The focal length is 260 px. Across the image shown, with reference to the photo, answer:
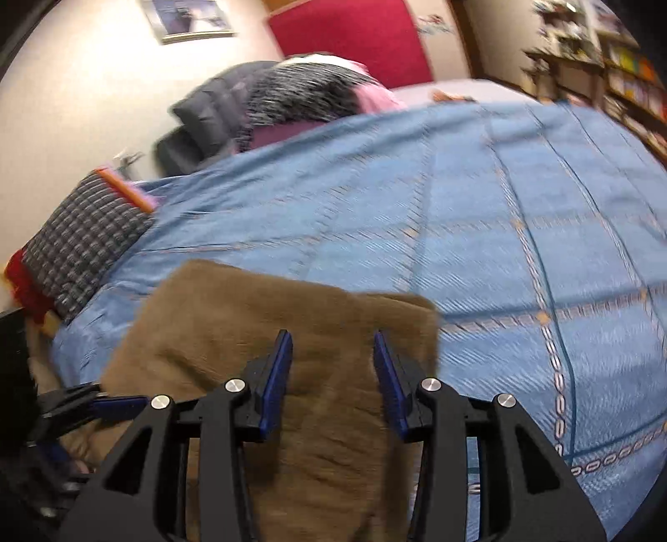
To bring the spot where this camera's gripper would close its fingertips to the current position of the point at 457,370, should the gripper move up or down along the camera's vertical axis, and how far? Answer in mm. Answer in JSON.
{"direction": "down", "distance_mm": 35}

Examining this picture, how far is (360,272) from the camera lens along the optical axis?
0.902 ft

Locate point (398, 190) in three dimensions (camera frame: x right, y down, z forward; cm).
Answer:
(10.2, -12.4, 36.2)

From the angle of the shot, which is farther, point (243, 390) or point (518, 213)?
point (518, 213)

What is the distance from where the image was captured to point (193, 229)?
540mm

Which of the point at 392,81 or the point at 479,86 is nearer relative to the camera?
the point at 479,86

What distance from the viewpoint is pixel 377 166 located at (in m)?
0.442

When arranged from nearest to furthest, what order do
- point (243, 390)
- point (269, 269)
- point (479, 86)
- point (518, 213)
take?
point (243, 390) → point (518, 213) → point (269, 269) → point (479, 86)

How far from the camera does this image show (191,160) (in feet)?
4.033

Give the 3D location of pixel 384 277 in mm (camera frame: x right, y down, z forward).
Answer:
(55, 4, 259)

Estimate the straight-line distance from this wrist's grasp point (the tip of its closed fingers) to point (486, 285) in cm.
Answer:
16.2

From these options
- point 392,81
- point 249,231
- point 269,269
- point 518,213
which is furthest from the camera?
point 392,81

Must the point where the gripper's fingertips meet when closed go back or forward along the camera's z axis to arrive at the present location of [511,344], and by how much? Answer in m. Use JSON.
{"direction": "forward", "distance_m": 0.027}

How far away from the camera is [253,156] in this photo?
0.684 metres

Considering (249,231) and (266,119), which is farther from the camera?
(266,119)

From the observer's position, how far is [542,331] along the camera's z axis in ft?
0.488

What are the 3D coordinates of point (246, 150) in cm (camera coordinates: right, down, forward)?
(-42.9, -62.5, 114.8)

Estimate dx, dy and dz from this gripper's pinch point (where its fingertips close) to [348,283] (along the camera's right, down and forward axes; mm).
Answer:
(18, -26, 141)

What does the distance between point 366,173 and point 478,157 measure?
207 millimetres

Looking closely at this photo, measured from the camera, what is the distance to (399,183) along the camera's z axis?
14.84 inches

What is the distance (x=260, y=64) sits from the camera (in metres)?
1.691

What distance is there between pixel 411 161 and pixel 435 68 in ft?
10.885

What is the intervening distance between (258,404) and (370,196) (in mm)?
352

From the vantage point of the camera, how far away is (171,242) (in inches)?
21.15

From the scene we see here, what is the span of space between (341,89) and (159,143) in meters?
1.046

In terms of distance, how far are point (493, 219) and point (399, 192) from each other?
5.85 inches

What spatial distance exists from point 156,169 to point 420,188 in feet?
4.715
